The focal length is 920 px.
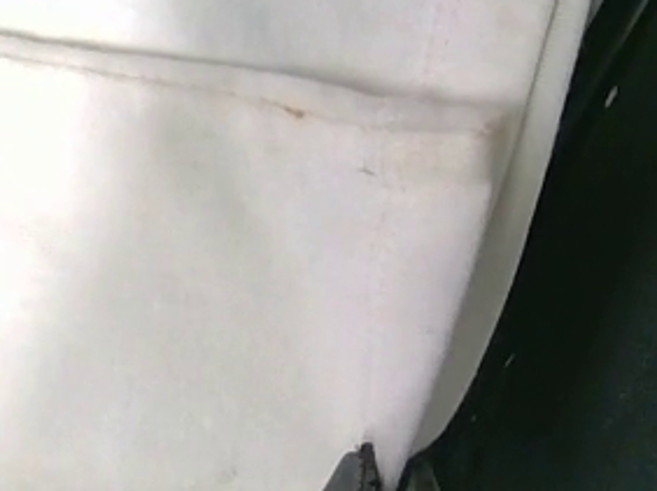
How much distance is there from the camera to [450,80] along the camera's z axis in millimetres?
152

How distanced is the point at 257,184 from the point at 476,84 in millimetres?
39

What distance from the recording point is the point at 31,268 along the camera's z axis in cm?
16.3

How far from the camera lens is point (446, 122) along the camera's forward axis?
0.492ft

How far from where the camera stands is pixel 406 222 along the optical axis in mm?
152

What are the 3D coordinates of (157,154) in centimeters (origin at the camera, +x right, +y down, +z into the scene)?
(-2.8, -1.5, 15.8)

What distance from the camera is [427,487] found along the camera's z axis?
0.124 m

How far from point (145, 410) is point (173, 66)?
5.8 centimetres

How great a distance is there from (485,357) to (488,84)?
0.046 meters

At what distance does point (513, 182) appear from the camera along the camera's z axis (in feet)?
0.497

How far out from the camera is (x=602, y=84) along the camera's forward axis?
151 mm

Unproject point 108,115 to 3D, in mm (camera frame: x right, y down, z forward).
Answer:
(-36, -21, 159)

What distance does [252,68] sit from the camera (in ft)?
0.513

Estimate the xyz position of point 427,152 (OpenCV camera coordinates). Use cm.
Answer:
(1.6, -1.5, 15.0)

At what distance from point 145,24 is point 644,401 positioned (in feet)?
0.346

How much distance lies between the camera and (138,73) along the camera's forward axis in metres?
0.158

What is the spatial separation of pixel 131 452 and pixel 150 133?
5.5 cm

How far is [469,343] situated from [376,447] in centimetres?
2.4
